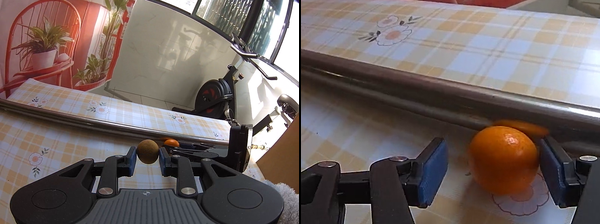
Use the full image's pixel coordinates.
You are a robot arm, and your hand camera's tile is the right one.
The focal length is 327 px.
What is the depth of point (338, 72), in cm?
25.0
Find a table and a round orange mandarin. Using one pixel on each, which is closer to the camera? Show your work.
Table: pixel (596, 68), depth ≈ 24.2 cm
Round orange mandarin: pixel (504, 166), depth ≈ 15.3 cm
Compare the depths: 15.3 < 24.2
Closer: round orange mandarin
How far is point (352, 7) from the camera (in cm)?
42.2
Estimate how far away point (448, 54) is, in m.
0.289
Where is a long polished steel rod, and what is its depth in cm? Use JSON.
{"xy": [465, 98], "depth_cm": 19.6}
